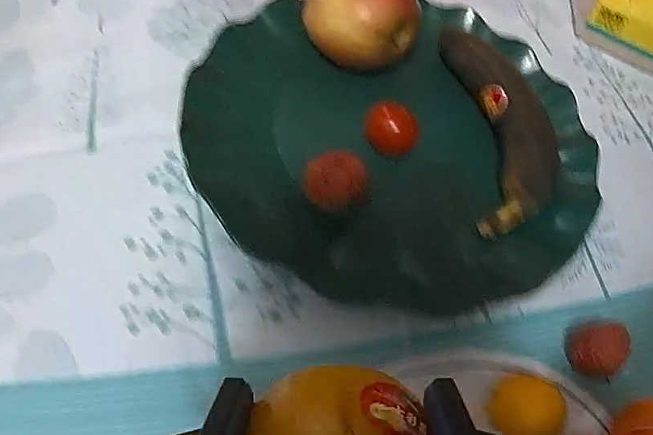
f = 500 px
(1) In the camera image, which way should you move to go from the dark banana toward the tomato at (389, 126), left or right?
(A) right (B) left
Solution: B
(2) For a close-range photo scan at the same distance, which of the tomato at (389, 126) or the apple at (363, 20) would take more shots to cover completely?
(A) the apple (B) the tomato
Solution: A
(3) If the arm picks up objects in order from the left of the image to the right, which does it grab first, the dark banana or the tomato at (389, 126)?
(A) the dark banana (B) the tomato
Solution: B
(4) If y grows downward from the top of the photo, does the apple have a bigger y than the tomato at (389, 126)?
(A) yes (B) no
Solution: B
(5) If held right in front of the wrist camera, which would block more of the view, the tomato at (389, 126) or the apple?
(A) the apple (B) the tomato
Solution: A
